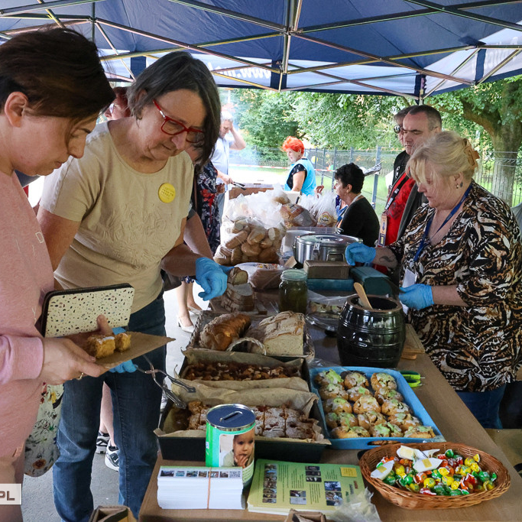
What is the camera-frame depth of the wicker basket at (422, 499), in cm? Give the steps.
Opposite edges: (363, 478), (508, 473)
Real size across the view ≈ 33.8 cm
Size in pixels = sqrt((508 - 363)^2 + (478 - 473)^2) = 145 px
Focal length ≈ 540 px
Distance = focal length * real size / size in pixels = 540 * 33.8 / 145 = 125.9 cm
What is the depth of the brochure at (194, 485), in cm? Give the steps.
Opposite edges: (157, 486), (243, 486)
Real size across the view ≈ 19.6 cm
Size in pixels = 243 - 157 = 86 px
Distance = focal length * real size / size in pixels = 540 * 19.6 / 86 = 123.1 cm
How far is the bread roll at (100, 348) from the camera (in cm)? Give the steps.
Opposite edges: (85, 347), (115, 347)
Real size across the view ≈ 8.0 cm
Size in pixels = 115 - 85 = 30 px
Distance = focal length * real size / size in pixels = 540 * 8.0 / 30 = 144.0 cm
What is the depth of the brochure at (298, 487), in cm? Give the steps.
Opposite edges: (251, 483), (362, 490)
Real size across the view ≈ 26.7 cm
Size in pixels = sqrt((362 - 251)^2 + (490 - 483)^2) = 111 px
Distance = focal length * real size / size in pixels = 540 * 26.7 / 111 = 129.9 cm
